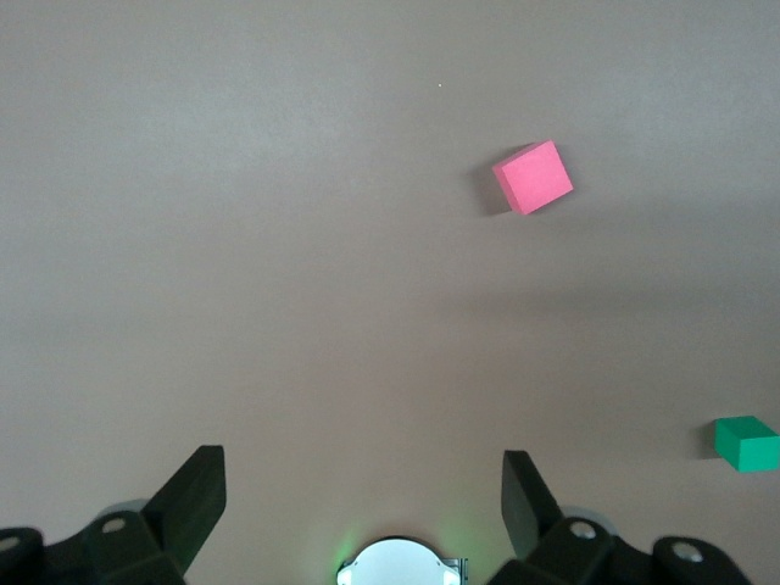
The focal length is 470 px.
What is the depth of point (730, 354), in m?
0.615
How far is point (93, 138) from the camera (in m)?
0.570
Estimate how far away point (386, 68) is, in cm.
53.7
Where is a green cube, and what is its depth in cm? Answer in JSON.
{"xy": [746, 441], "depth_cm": 59.6}
